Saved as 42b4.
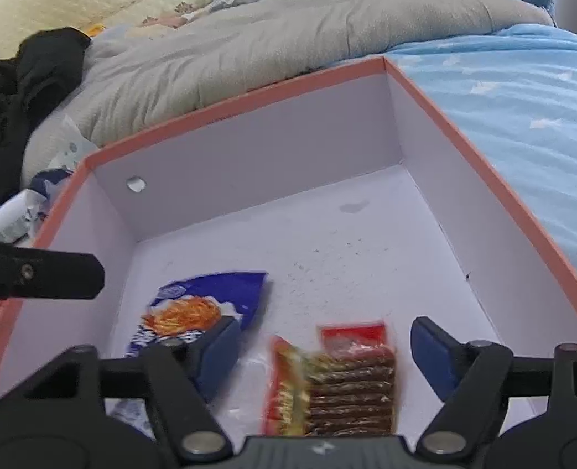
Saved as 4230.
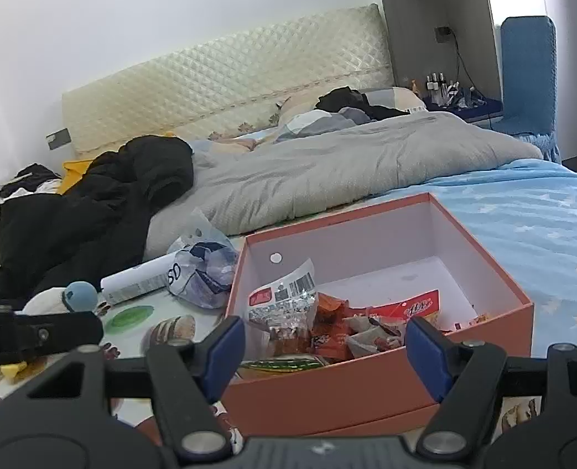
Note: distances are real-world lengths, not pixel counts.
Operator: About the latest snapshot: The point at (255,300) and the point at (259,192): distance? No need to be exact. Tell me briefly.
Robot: About 19 inches, straight-line.
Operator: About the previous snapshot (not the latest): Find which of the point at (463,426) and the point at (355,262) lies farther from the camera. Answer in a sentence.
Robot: I think the point at (355,262).
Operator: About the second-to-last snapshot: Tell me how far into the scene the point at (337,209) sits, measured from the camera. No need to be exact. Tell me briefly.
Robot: 15 inches or so.
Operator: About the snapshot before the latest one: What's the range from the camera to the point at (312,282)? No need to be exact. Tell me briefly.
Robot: Roughly 13 inches from the viewpoint.
